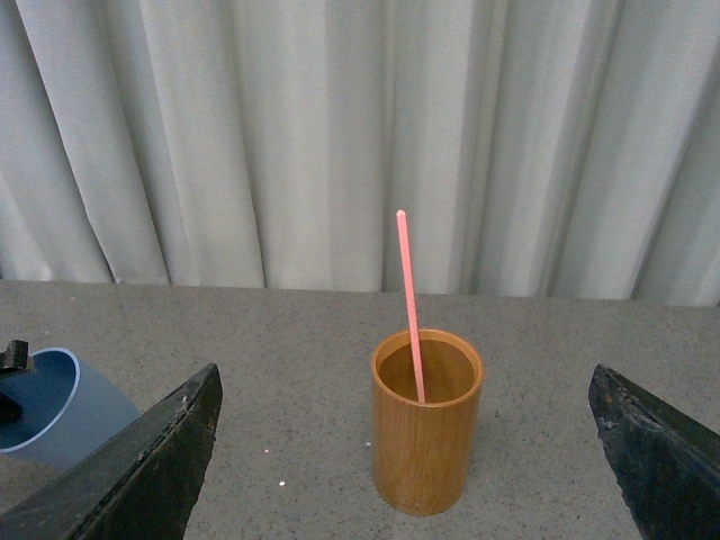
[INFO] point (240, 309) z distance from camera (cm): 60
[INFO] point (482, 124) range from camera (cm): 56
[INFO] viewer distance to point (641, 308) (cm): 60
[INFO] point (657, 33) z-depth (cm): 48
